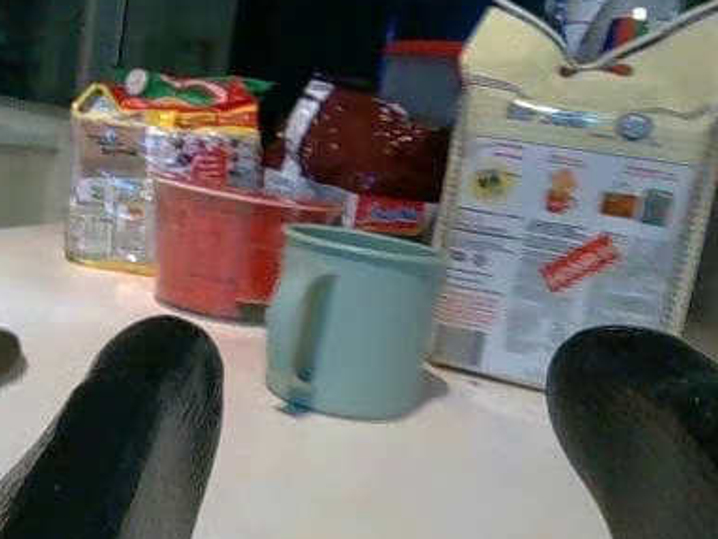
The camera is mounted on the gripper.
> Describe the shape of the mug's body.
It is roughly cylindrical, with an open round top.
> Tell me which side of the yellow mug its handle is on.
The mug is pale blue-green rather than yellow, and its handle is toward the left side.
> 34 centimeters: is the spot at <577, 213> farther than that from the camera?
yes
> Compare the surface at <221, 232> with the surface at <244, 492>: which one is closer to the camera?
the surface at <244, 492>
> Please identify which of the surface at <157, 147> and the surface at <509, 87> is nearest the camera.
the surface at <509, 87>
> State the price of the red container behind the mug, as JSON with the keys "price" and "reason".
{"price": null, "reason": "The photo doesn't show what the red container cost."}
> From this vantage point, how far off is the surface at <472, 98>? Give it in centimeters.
45.7 centimeters
